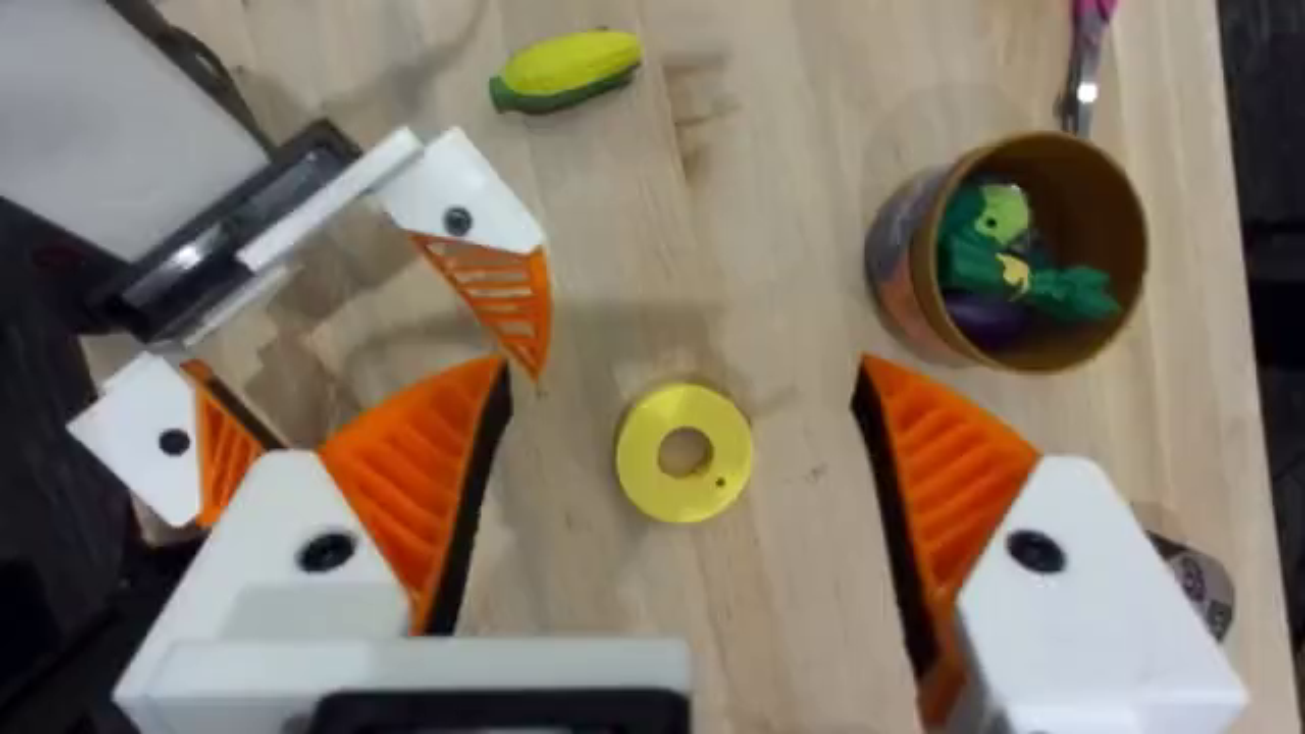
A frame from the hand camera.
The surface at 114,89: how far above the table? It's 24.2cm up.
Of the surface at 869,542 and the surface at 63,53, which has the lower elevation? The surface at 869,542 is lower.
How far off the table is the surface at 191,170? It's 21.2cm up.
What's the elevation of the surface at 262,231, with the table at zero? Its height is 19.0cm.
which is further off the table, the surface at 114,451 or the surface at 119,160 The surface at 119,160 is higher.
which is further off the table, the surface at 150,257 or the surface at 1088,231 The surface at 150,257 is higher.
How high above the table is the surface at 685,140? It's 0.0cm up.
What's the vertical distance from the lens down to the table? The camera is at 47.2cm.
